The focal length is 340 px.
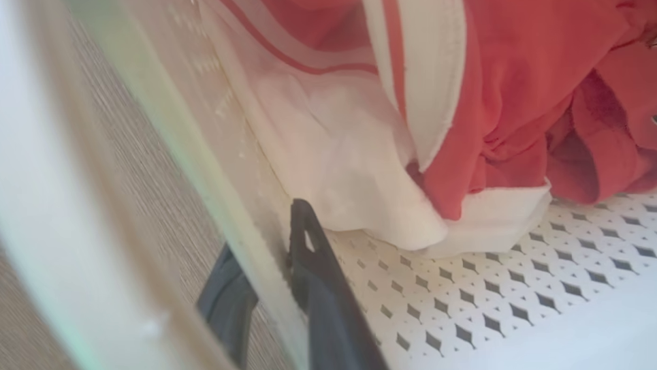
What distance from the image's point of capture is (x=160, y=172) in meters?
0.266

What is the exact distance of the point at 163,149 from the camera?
10.24 inches

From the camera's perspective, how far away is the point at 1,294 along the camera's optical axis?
0.268 meters

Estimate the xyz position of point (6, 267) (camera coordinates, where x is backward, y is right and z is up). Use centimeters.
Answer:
(-26.1, -28.7, -7.5)

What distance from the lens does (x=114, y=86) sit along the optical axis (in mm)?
235

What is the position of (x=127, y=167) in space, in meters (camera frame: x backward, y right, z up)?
(-0.258, -0.168, 0.015)

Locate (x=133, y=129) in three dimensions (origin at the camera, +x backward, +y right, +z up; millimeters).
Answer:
(-249, -158, 45)

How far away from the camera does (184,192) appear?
275 mm

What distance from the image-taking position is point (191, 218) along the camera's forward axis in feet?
0.932

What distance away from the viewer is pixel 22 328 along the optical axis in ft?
0.931

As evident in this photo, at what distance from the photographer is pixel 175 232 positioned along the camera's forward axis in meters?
0.286

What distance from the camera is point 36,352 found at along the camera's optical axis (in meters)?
0.295
